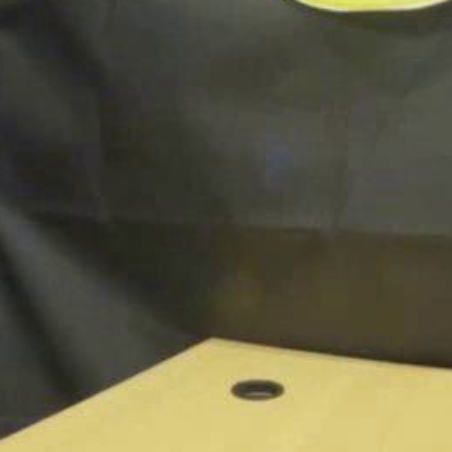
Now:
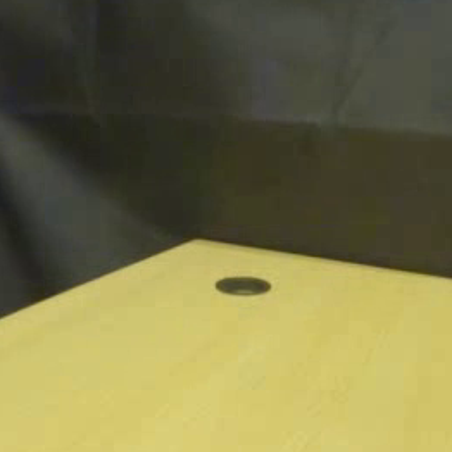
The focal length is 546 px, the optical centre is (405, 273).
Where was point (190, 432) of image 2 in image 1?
out of view
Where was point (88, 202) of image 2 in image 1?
[106, 304]
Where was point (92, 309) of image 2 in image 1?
[115, 416]
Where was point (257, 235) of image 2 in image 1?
[270, 334]
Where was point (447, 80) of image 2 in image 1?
[443, 175]
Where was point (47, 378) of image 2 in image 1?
out of view
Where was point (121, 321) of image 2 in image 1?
[143, 429]
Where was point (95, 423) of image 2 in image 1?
out of view
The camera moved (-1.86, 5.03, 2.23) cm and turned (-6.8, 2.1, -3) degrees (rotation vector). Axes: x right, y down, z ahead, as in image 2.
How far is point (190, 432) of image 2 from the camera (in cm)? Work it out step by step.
Match in image 1: out of view, so can't triangulate
Estimated depth: about 29.9 cm
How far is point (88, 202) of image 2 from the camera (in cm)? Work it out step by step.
Match in image 1: (106, 304)
Lens distortion: too large to triangulate
Estimated depth: about 68.7 cm
